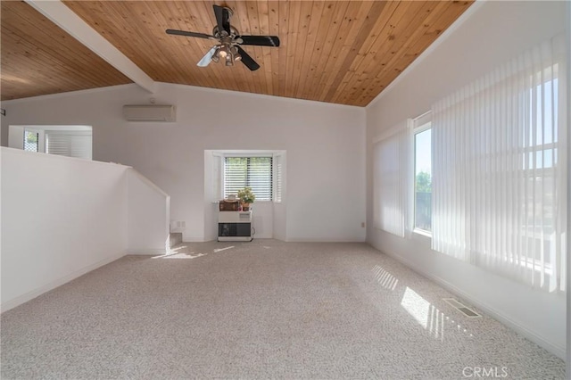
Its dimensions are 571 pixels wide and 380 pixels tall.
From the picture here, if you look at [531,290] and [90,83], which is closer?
[531,290]

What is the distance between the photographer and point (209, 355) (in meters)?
1.75

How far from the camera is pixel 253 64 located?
3.25 metres

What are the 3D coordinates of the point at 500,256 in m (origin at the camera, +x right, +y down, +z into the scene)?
(1.75, 0.54, 2.12)

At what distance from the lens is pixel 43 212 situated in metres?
2.83

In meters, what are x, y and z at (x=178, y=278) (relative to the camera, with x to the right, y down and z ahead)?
(-1.32, 1.10, 3.24)

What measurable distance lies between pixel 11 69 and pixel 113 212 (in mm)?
3114

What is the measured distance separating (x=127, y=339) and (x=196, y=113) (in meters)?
4.55

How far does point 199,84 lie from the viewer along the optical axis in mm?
5367

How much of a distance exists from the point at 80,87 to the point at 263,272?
5444 millimetres

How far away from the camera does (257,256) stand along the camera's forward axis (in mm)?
4352

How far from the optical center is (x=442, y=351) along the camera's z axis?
5.87ft

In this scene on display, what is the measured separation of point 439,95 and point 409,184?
1238mm

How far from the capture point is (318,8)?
265 centimetres

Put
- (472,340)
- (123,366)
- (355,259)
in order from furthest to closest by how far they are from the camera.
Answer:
(355,259), (472,340), (123,366)

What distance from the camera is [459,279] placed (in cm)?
269

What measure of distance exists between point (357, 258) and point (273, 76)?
3.36 m

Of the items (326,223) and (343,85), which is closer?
(343,85)

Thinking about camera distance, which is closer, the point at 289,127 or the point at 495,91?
the point at 495,91

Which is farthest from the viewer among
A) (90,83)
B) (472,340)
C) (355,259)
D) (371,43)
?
(90,83)

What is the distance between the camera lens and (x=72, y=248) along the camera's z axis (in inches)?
128

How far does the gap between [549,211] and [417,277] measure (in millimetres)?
1798

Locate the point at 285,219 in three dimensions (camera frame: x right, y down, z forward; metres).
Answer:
(0.01, 0.64, 5.57)
